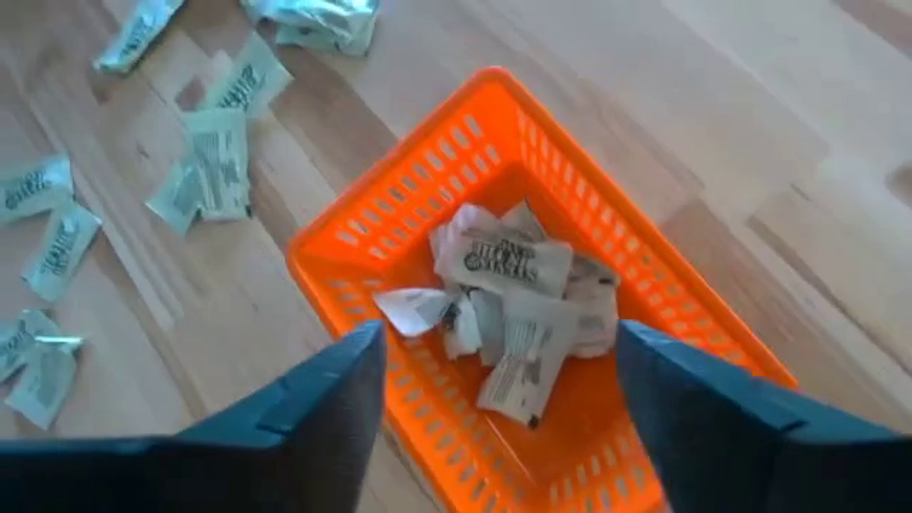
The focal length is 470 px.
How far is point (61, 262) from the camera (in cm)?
29.4
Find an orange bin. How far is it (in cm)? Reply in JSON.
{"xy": [489, 156], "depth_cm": 21.1}
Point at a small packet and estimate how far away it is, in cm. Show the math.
Location: (74, 223)
Edges: (36, 293), (82, 207)
Apparent size = sqrt((82 - 36)**2 + (293 - 207)**2) = 98 px
True size ~ 6.4 cm
Depth = focal length * true size / apparent size = 470 * 6.4 / 98 = 30.7 cm
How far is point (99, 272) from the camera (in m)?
0.286
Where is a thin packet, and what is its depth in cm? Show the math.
Location: (217, 126)
Edges: (213, 108), (222, 219)
Apparent size = sqrt((222 - 213)**2 + (219 - 108)**2) = 111 px
True size ~ 6.2 cm
Depth = focal length * true size / apparent size = 470 * 6.2 / 111 = 26.3 cm
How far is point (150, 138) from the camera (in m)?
0.288
